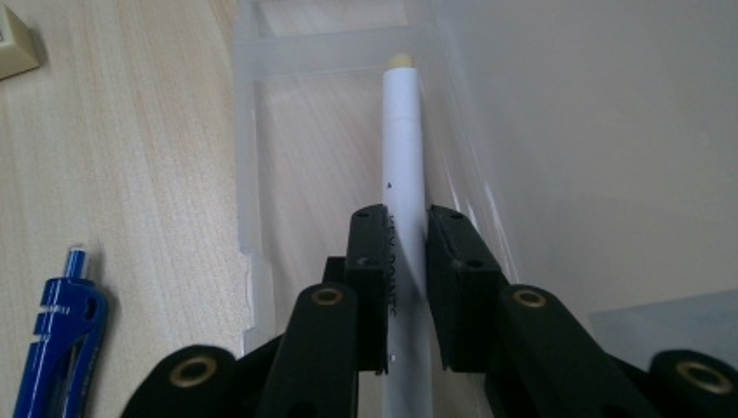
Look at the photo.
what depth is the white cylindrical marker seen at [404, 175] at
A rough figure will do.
9 centimetres
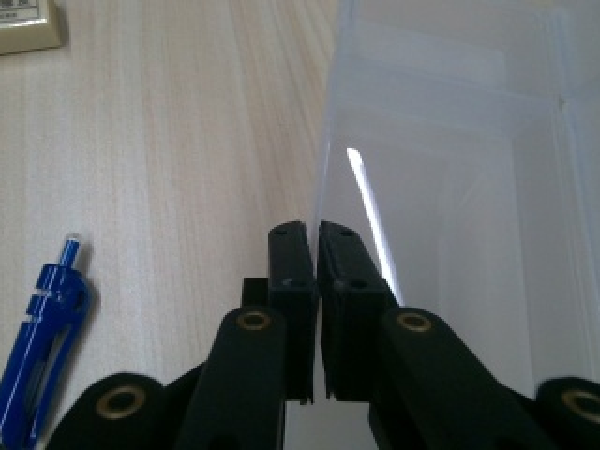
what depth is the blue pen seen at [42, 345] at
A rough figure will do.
11 centimetres
